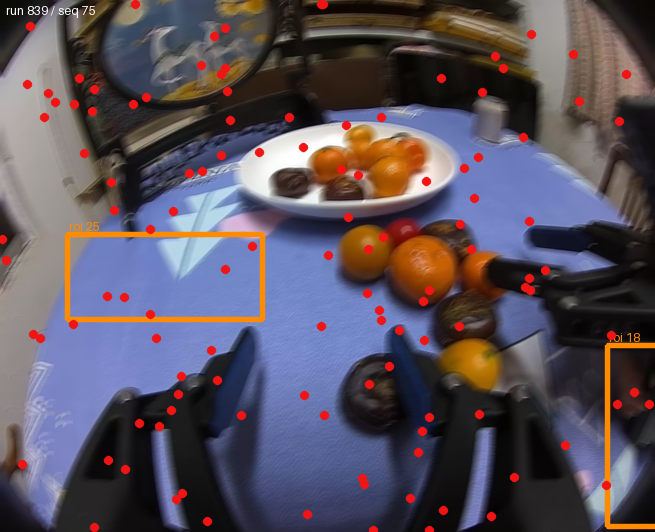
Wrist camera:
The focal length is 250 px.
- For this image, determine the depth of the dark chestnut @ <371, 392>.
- 0.104 meters
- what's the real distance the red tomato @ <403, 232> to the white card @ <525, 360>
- 0.128 meters
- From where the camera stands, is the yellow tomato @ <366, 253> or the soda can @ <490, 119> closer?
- the yellow tomato
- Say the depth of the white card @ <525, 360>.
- 0.117 meters
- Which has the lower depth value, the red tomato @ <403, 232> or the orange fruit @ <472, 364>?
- the orange fruit
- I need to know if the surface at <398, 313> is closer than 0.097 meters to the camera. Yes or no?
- no
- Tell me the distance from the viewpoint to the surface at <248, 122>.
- 0.368 meters
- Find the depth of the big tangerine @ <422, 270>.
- 0.141 meters
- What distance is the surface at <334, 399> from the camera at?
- 0.123 meters
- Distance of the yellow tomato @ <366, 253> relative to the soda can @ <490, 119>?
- 0.430 meters
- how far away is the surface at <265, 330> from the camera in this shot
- 0.159 meters
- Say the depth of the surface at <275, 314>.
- 0.167 meters
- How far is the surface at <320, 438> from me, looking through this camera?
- 0.109 meters
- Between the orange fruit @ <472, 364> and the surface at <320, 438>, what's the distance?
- 0.084 meters
